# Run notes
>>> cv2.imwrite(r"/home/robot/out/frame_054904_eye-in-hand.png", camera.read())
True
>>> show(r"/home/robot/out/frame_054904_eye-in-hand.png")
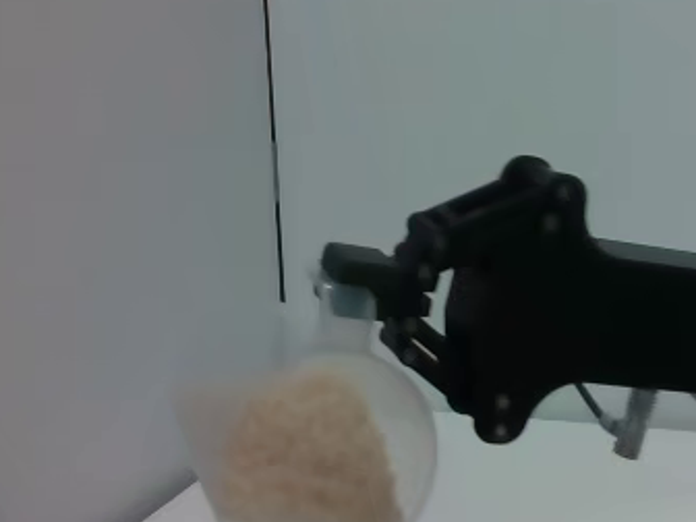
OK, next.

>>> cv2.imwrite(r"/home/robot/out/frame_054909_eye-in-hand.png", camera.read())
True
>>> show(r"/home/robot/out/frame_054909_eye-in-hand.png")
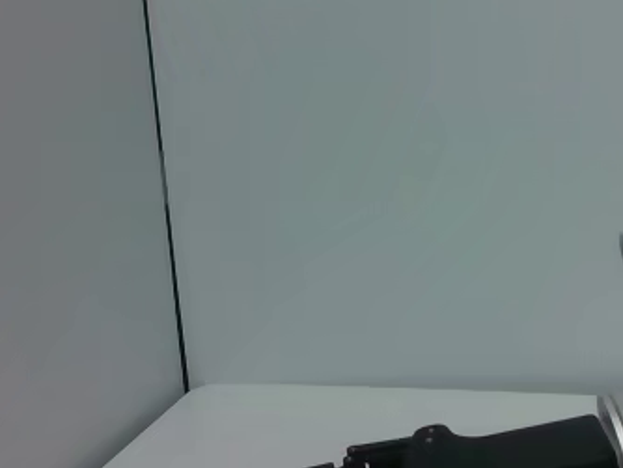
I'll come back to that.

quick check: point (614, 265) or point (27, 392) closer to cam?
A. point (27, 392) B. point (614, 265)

A

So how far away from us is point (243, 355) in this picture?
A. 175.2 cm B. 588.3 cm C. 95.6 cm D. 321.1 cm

C

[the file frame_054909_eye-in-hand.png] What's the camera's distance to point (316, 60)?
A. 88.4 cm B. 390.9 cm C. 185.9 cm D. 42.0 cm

A

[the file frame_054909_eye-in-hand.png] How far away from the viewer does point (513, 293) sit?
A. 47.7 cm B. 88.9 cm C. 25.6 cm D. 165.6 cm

B

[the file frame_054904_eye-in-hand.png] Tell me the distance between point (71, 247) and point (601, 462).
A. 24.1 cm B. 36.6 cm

B

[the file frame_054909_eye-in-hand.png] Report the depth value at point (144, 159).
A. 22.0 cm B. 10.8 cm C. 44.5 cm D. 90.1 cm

D

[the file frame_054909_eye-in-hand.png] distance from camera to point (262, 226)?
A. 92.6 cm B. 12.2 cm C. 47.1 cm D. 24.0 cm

A

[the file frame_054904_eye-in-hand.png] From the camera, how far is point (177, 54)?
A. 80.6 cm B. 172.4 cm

A

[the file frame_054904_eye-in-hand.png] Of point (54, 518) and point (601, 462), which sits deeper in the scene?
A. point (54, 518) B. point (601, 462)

B

